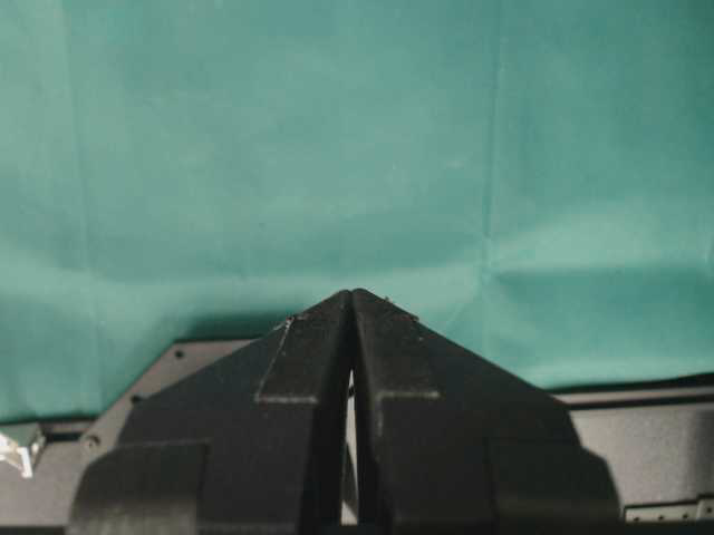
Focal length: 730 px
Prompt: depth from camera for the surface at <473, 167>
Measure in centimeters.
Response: around 39.8 centimeters

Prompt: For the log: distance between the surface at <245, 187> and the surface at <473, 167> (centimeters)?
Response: around 12.4 centimeters

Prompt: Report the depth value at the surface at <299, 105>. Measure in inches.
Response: around 14.7 inches

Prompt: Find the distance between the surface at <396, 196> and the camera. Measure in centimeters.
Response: around 39.8 centimeters

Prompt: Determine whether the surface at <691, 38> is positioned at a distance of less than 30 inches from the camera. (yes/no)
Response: yes

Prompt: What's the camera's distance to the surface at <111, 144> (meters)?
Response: around 0.370 meters

